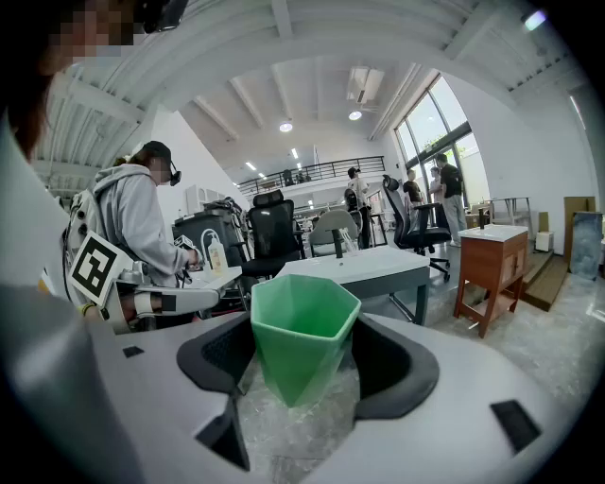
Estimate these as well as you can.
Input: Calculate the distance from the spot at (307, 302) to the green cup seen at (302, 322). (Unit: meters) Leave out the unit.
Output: 0.02
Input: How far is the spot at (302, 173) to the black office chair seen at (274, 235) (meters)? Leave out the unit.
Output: 5.59
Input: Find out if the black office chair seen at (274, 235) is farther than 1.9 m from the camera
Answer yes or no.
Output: No
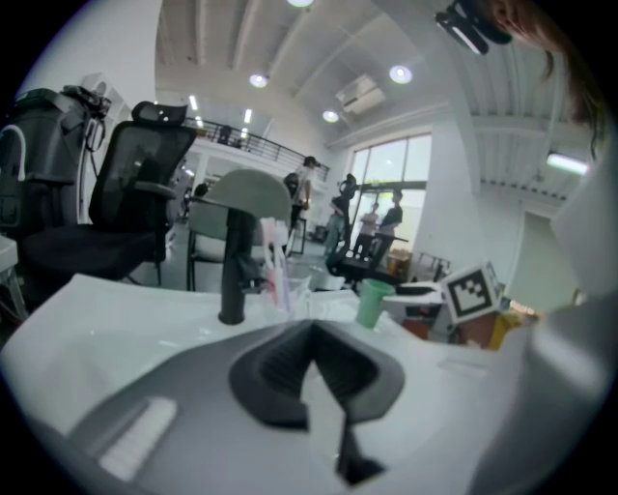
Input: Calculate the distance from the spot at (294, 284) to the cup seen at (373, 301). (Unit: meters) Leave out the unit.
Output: 0.17
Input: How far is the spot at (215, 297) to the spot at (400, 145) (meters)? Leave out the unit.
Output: 5.86
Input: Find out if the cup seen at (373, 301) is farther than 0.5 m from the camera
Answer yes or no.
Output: No
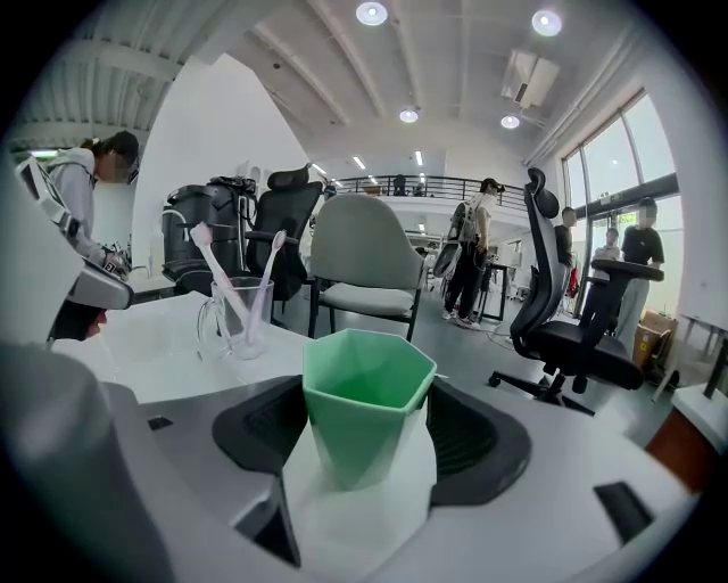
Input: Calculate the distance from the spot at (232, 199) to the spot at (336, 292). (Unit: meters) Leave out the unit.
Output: 1.05
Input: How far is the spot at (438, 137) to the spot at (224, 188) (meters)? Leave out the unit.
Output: 5.95
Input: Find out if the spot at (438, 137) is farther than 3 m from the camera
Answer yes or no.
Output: Yes
